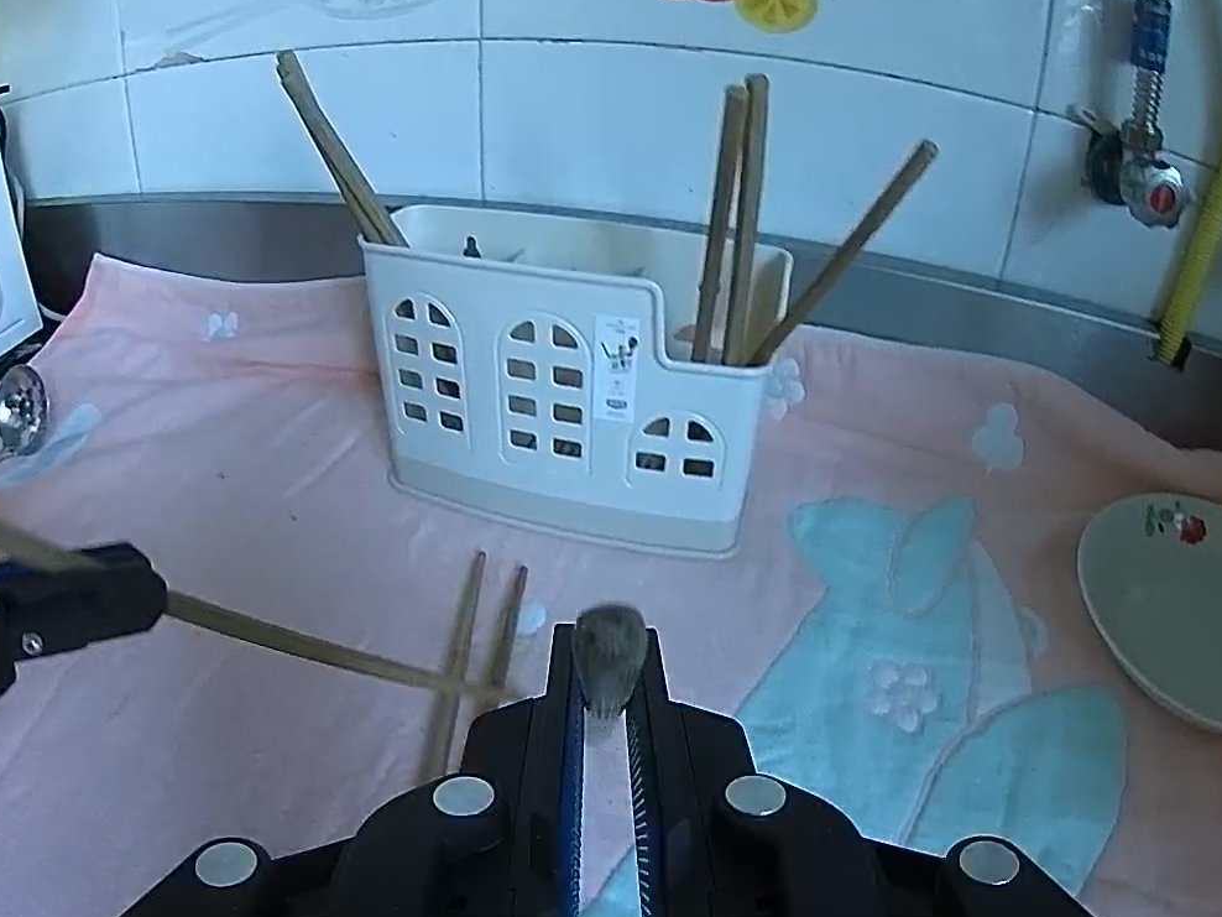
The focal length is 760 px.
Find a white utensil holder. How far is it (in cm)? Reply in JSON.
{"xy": [544, 396], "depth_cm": 34.4}
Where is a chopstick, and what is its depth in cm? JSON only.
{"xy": [351, 185], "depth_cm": 30.3}
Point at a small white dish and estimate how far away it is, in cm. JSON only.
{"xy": [1217, 620], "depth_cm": 31.0}
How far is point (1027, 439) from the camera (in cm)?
41.4
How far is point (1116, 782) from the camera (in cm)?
25.3
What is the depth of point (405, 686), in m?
0.304
